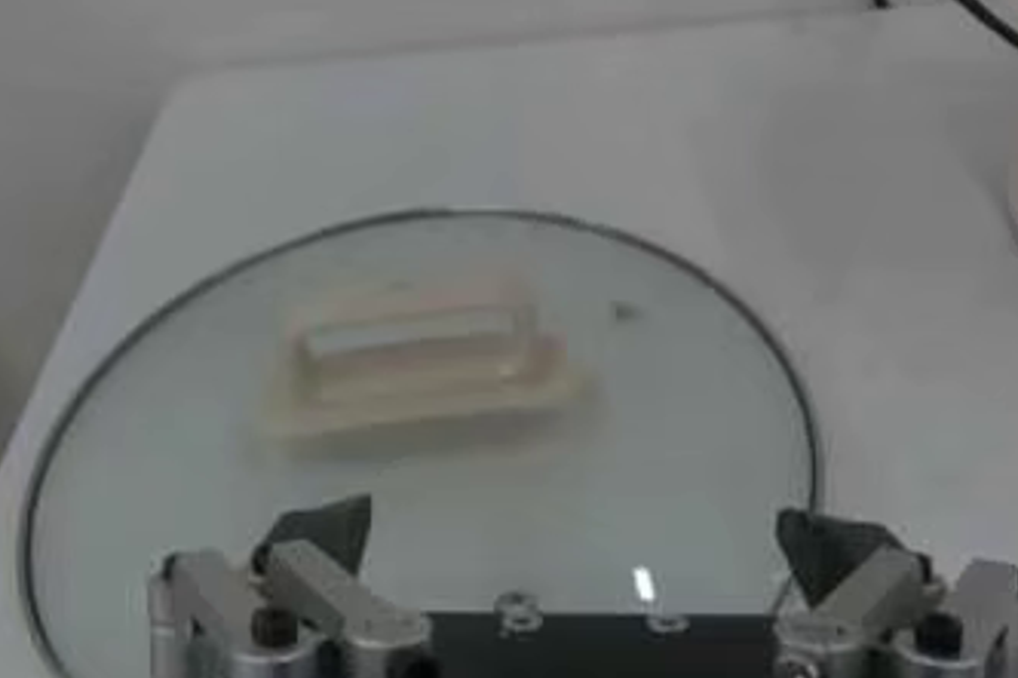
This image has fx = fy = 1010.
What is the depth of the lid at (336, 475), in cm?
35.8
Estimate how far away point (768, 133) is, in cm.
53.4
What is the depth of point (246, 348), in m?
0.41
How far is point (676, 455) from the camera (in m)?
0.35
